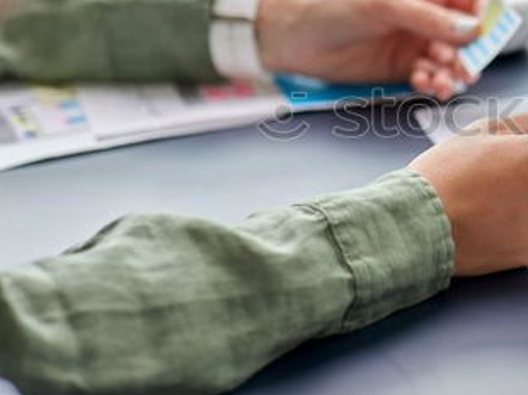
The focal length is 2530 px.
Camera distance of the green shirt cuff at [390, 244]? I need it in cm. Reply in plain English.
125 cm or so.
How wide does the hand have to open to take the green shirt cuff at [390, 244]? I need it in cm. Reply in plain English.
Maybe 7 cm.
